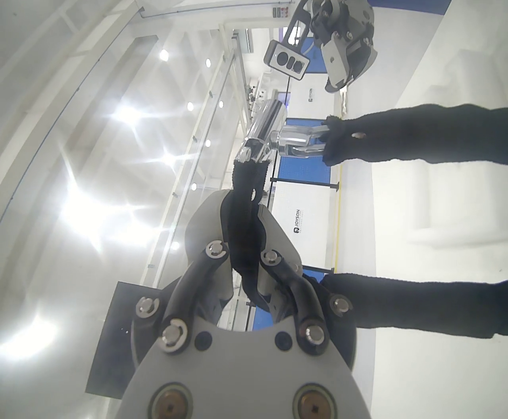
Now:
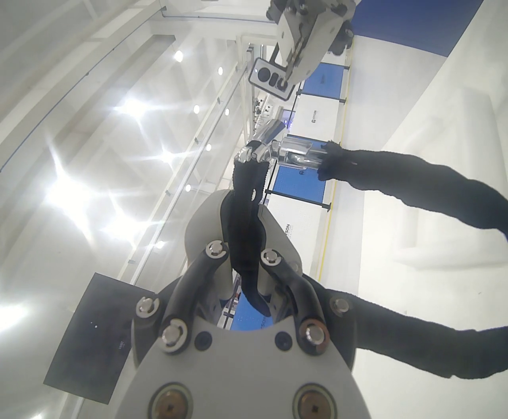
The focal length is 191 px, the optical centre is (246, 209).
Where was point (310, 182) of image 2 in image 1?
[315, 165]
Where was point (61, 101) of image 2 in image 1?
[58, 120]
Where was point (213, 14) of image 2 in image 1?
[192, 5]
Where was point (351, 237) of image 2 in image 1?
[363, 214]
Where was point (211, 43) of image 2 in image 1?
[194, 36]
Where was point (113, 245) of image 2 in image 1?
[131, 253]
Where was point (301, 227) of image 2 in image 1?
[311, 210]
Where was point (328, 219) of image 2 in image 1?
[338, 199]
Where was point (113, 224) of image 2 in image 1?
[127, 232]
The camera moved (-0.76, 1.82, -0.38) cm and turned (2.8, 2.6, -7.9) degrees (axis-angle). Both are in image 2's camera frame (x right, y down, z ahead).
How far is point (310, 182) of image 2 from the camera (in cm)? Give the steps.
Same point in image 1: (315, 165)
Lens distortion: small
With the camera's turn undone = (315, 165) rotated by (-2.8, -2.6, 7.9) degrees = (309, 184)
Disparity in y = 184 - 182 = 2 px, too small to triangulate
Depth ≈ 349.6 cm
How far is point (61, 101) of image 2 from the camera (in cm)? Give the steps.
Same point in image 1: (58, 120)
Lens distortion: too large to triangulate
Depth ≈ 332.4 cm
